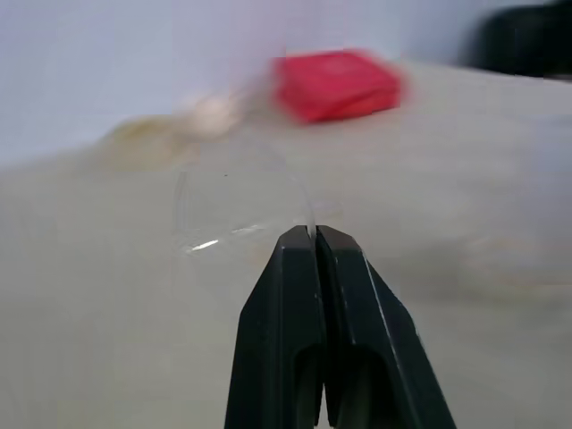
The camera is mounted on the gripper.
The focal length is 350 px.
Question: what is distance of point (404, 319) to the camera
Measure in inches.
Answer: Around 2.5 in.

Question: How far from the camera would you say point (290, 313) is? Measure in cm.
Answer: Around 6.1 cm.

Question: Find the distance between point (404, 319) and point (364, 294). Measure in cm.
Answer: Around 0.8 cm.

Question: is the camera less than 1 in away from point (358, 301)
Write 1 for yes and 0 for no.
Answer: 0

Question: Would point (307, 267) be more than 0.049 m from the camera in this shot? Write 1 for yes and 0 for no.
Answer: 1

